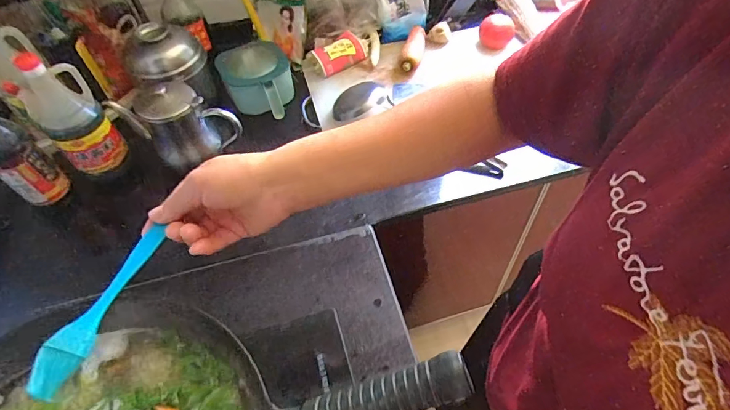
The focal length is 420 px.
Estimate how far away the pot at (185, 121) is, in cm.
68.3
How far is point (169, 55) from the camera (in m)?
0.71
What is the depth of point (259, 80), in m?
0.78
